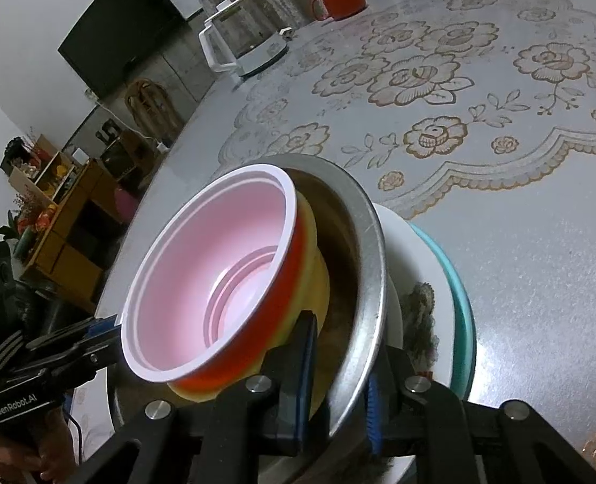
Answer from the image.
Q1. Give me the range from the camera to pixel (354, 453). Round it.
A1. 11 centimeters

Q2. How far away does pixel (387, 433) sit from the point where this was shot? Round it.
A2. 6 centimeters

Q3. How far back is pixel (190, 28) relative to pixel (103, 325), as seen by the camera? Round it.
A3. 152 centimeters

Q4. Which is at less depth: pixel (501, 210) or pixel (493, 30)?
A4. pixel (501, 210)

